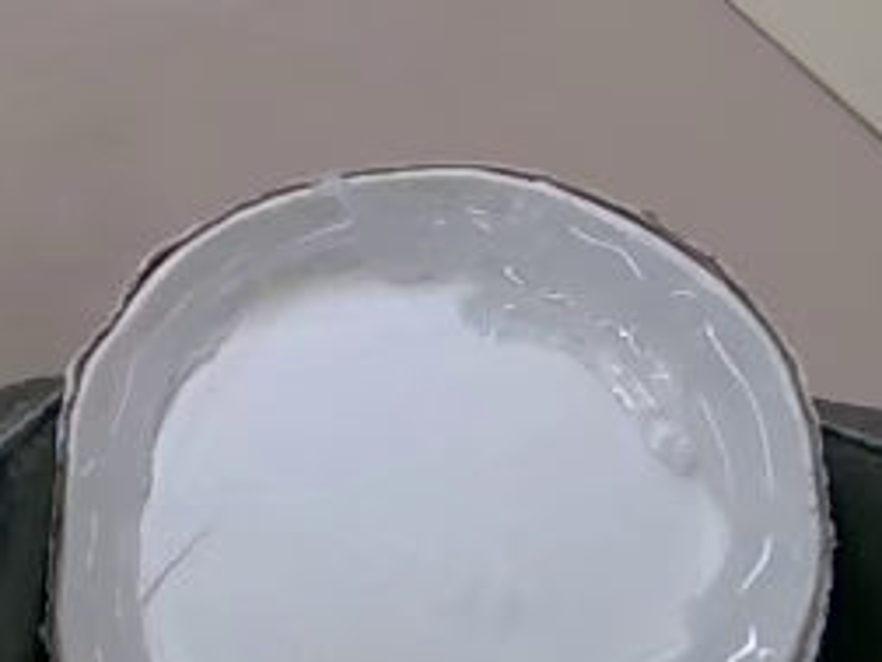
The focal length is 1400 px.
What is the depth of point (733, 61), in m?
0.37
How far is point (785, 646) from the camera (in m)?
0.08
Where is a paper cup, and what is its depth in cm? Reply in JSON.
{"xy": [446, 555], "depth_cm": 8.4}
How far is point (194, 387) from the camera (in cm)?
9.3
